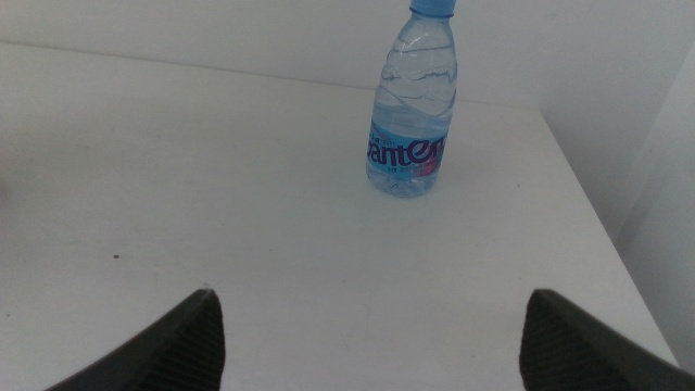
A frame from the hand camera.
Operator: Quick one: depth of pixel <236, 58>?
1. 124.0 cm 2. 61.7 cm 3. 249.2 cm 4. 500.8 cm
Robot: 2.
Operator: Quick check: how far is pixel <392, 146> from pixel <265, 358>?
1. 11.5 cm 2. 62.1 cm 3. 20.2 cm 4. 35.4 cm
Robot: 3.
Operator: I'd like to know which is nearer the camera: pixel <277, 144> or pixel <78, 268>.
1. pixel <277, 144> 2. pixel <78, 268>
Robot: 2.
